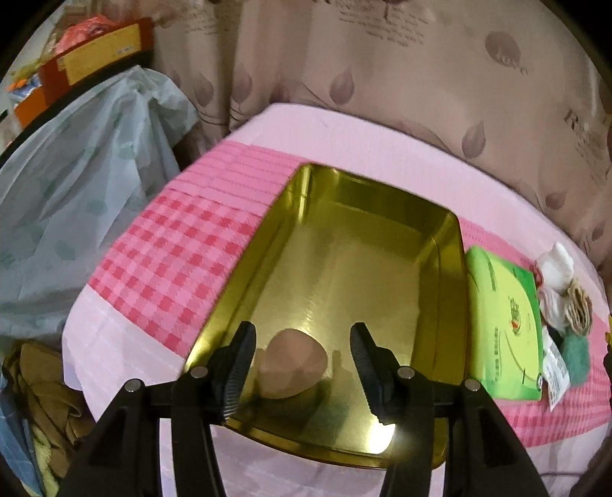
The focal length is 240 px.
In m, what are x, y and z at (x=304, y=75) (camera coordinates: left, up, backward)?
(-0.006, 0.402, -0.384)

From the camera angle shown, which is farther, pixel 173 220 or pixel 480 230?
pixel 480 230

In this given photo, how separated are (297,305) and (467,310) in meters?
0.140

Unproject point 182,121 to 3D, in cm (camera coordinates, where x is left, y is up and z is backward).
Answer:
(38.5, 45.5, -58.2)

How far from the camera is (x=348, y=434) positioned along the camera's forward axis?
0.451 ft

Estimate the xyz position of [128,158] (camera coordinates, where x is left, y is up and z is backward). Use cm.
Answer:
(46.3, 27.8, -45.2)

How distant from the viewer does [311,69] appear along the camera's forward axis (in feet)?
1.199

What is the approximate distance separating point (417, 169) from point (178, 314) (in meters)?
0.382

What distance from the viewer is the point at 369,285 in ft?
0.684

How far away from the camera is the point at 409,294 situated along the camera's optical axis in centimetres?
20.5

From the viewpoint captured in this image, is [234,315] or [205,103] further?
[205,103]

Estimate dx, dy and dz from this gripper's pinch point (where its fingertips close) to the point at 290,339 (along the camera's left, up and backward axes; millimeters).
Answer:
(7, -13, -10)

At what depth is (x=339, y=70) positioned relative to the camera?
13.54 inches

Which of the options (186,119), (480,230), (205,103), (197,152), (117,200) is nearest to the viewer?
(480,230)

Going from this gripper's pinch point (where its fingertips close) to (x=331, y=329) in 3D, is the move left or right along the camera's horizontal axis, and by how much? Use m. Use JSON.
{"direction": "right", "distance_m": 0.024}

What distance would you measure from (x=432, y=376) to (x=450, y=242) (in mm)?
131

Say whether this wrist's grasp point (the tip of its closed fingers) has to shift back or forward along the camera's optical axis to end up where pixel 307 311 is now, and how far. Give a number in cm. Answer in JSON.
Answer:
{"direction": "forward", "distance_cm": 6.1}

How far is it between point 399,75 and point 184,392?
50.8 cm

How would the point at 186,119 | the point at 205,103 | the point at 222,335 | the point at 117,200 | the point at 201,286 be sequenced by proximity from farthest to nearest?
1. the point at 186,119
2. the point at 117,200
3. the point at 205,103
4. the point at 201,286
5. the point at 222,335

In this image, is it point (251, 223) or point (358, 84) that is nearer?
point (251, 223)

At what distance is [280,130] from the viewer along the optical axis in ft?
1.181

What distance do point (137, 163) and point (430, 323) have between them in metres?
0.715

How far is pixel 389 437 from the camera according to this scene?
13.5cm

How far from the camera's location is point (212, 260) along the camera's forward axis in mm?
211

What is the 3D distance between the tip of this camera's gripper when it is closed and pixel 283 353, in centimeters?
2.4

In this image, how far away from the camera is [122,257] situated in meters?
0.203

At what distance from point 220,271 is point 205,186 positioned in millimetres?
130
